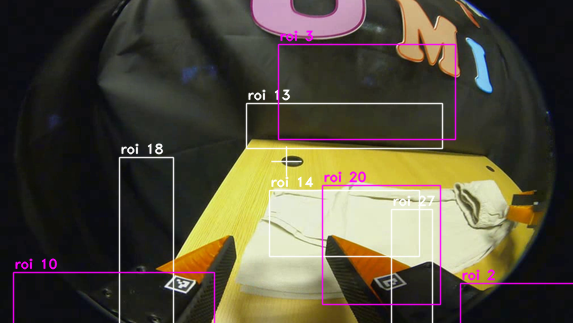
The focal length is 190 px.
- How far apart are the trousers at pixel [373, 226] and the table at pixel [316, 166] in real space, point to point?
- About 21.7 centimeters.
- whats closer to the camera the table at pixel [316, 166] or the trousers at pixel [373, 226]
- Closer: the trousers
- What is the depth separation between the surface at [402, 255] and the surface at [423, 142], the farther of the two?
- Roughly 29.3 centimeters farther from the camera.
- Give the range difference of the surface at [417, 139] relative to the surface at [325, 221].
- 22.3 centimeters, approximately.
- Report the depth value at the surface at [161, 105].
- Approximately 38.0 centimeters.
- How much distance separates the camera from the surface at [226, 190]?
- I'd estimate 34.4 centimeters.
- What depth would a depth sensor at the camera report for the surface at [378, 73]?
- 37.3 centimeters.
